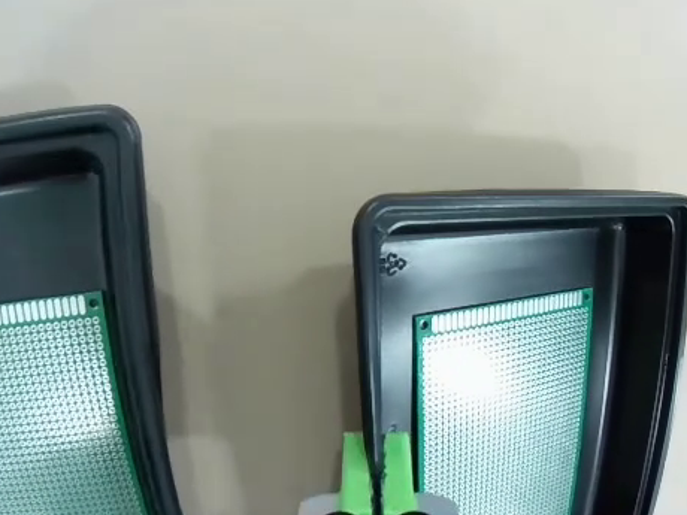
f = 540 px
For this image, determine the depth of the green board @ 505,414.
17 cm
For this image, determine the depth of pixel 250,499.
17 cm
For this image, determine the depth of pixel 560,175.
20 cm
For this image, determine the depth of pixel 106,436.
15 cm
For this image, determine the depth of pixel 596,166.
21 cm
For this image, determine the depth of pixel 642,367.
17 cm
